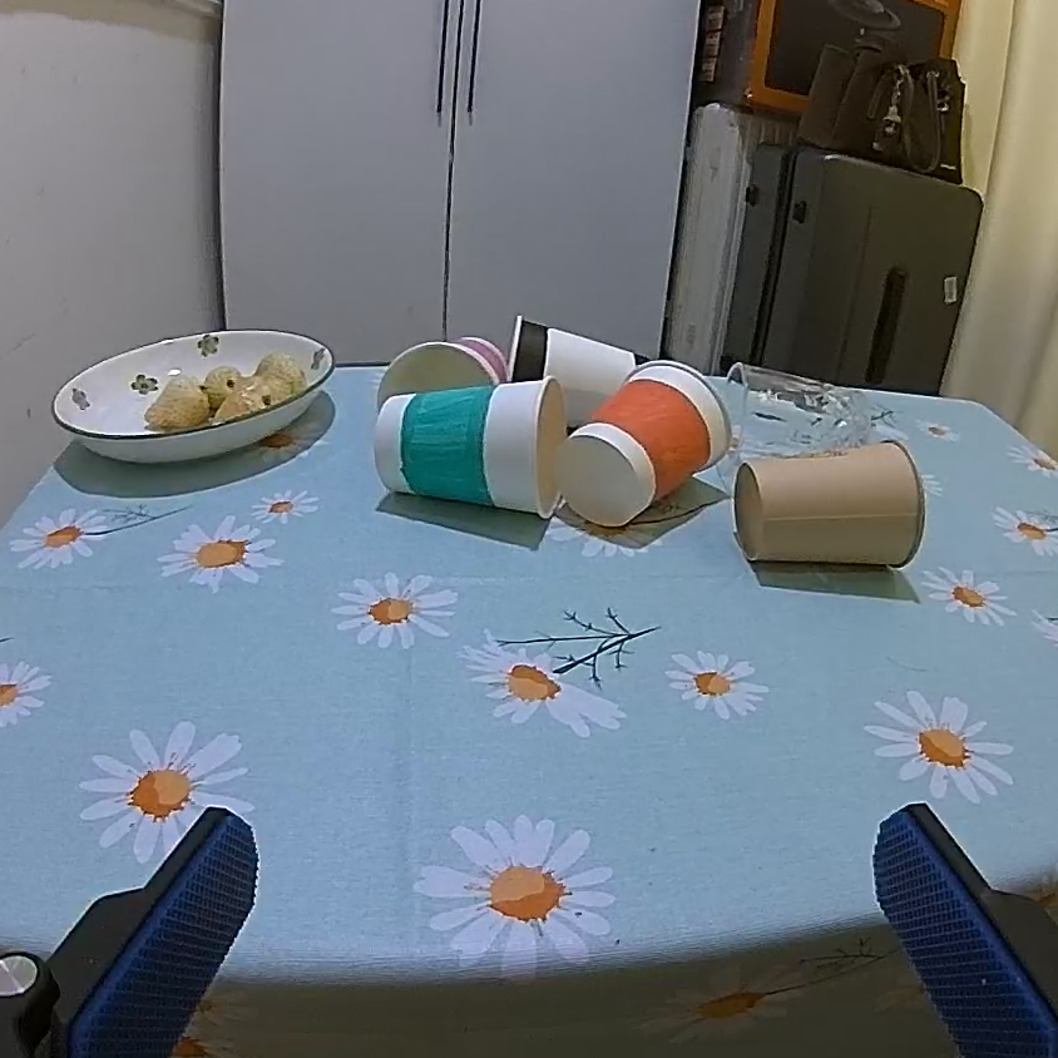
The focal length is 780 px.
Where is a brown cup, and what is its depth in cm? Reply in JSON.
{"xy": [829, 502], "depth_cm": 36.6}
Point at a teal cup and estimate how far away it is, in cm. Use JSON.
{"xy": [469, 448], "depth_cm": 37.9}
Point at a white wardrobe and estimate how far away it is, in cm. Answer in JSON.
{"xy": [465, 50], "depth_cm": 127.7}
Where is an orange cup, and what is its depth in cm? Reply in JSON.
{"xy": [647, 444], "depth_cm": 39.0}
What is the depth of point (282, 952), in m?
0.200
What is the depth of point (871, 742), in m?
0.294
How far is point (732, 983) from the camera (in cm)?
22.7
